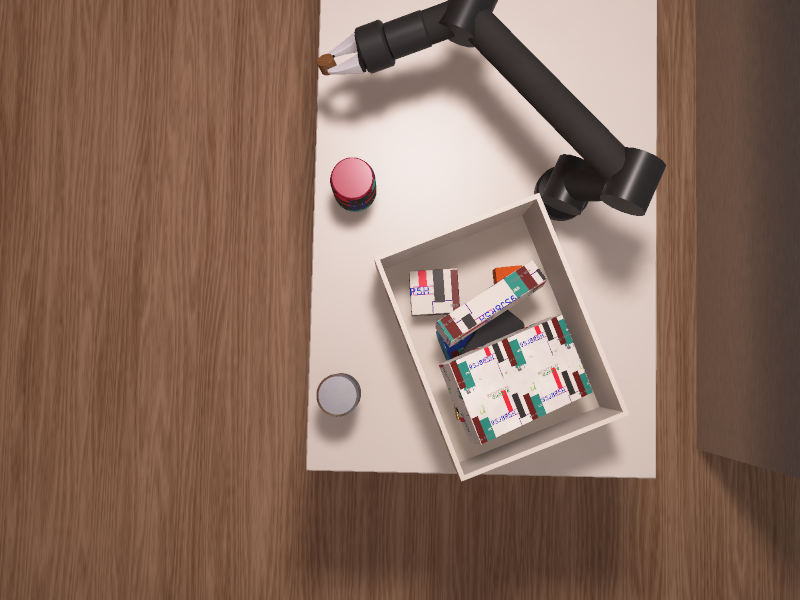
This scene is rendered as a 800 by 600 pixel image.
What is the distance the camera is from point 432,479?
231.7 centimetres

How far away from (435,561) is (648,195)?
1317 mm

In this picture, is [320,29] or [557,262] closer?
[557,262]

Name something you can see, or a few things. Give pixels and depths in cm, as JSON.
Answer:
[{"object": "can", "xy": [338, 394], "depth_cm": 149.9}, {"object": "jar", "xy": [353, 184], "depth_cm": 151.8}]

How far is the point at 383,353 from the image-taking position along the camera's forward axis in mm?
1614

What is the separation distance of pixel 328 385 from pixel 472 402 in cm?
25.1

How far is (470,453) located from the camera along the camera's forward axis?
159.9 cm

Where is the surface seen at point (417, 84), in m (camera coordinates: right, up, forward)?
(0.033, 0.410, 1.651)

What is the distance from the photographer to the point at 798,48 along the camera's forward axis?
1.782 metres

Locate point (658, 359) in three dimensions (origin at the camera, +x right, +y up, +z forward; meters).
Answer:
(0.698, -0.161, 2.343)

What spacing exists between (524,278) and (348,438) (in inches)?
17.28

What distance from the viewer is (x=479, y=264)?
1624 millimetres

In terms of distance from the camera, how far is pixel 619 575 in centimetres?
230.1

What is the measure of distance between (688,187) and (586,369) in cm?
100.2

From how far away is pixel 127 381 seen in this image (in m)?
2.331

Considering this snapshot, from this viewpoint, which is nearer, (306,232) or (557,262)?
(557,262)

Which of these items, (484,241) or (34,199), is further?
(34,199)

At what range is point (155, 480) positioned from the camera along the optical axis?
2313 mm
